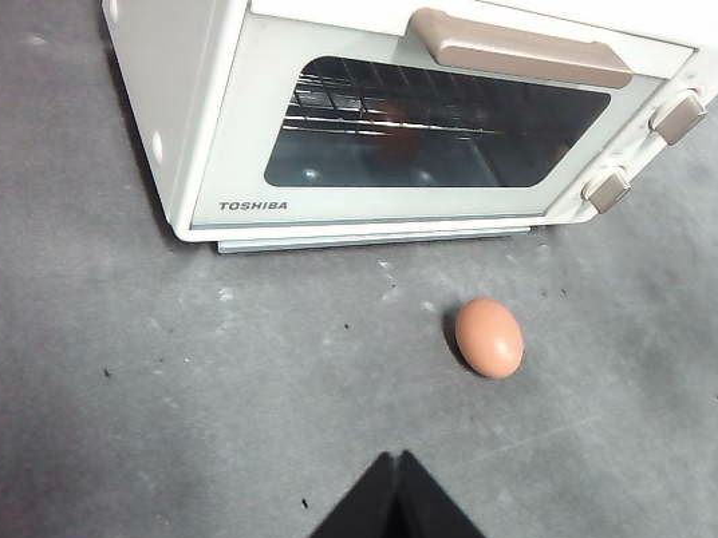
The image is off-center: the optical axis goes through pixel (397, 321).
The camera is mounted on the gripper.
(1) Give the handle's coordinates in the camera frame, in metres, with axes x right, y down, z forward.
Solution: (0.029, -0.122, 0.267)
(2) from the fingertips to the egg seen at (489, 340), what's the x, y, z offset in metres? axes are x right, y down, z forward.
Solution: (0.062, -0.017, 0.294)
